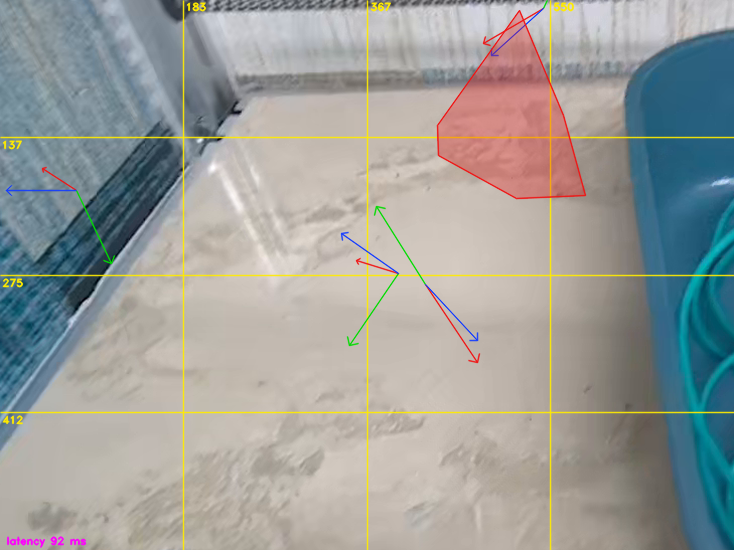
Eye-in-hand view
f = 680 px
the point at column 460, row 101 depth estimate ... 39.7 cm
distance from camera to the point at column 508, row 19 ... 40.1 cm
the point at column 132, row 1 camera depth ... 46.1 cm
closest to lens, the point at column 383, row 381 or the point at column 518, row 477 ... the point at column 518, row 477
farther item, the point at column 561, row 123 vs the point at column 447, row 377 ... the point at column 561, row 123
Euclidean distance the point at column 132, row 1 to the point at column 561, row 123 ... 26.4 cm
